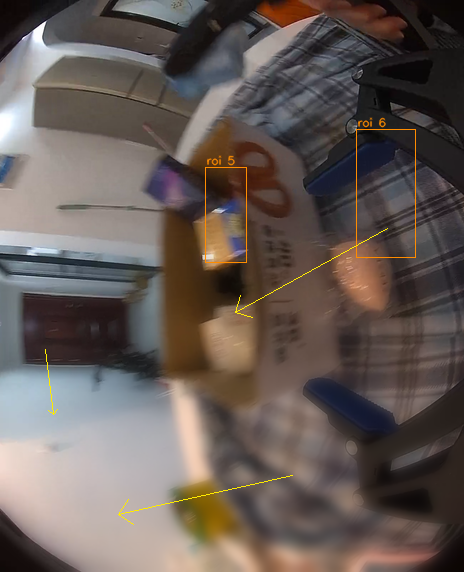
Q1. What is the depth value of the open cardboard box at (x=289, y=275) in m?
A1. about 0.139 m

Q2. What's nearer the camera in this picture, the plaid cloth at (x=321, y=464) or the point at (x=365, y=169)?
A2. the point at (x=365, y=169)

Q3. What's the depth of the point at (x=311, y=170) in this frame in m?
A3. about 0.196 m

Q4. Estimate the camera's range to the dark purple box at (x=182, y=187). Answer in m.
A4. about 0.204 m

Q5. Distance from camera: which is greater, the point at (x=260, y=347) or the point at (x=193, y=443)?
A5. the point at (x=193, y=443)

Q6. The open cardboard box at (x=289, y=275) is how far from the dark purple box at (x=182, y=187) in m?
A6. about 0.147 m

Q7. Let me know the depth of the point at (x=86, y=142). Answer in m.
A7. about 1.146 m

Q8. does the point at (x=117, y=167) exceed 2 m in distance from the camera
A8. no

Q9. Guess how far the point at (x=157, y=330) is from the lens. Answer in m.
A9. about 2.514 m

